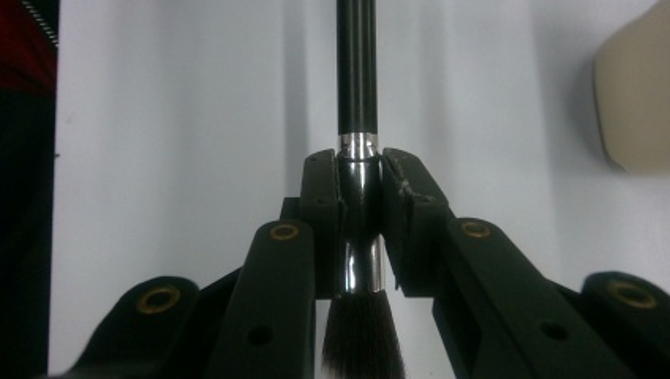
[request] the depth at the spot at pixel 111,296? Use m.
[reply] 0.171 m
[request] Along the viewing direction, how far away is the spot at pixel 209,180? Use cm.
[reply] 18.0 cm
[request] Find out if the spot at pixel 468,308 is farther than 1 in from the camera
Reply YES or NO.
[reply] YES
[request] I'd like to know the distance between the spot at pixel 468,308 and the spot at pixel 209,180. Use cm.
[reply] 15.1 cm
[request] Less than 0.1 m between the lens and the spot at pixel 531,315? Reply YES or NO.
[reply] YES
